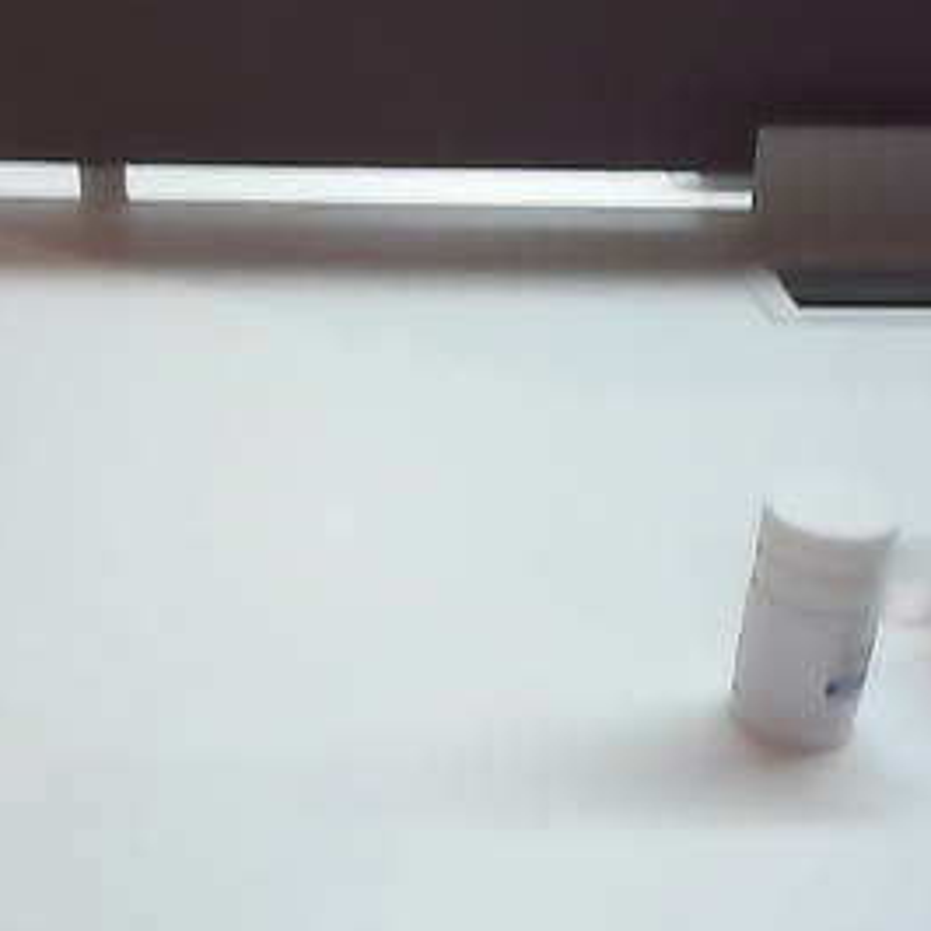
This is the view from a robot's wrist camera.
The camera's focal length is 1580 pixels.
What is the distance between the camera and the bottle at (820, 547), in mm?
384
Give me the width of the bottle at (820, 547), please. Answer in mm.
31
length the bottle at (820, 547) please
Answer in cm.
6.9
